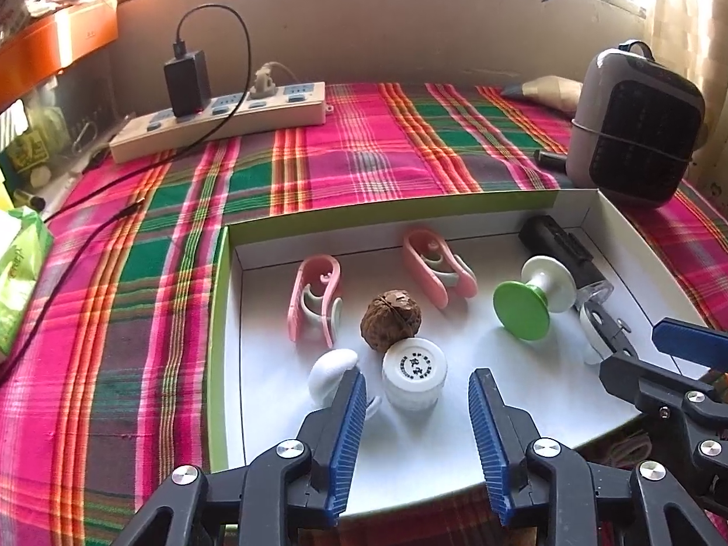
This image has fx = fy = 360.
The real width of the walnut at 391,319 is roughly 1.1 inches.
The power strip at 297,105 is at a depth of 12.2 inches.
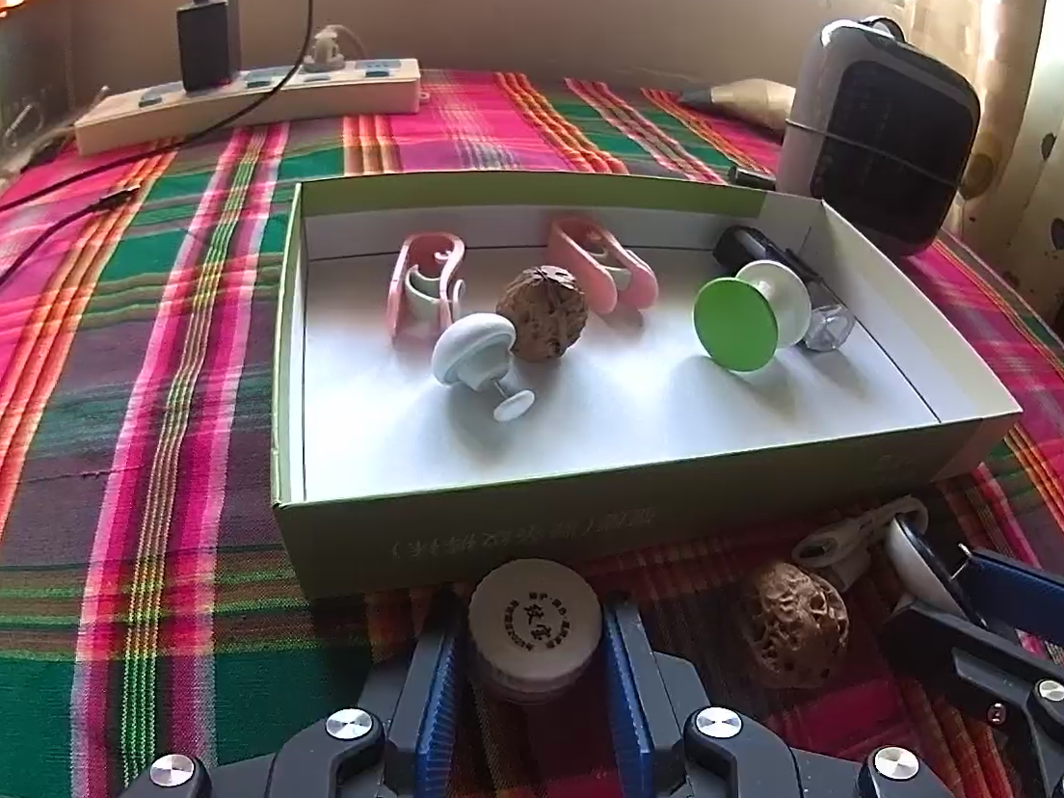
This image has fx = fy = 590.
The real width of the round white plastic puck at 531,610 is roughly 1.0 inches.
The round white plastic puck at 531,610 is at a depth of 4.5 inches.
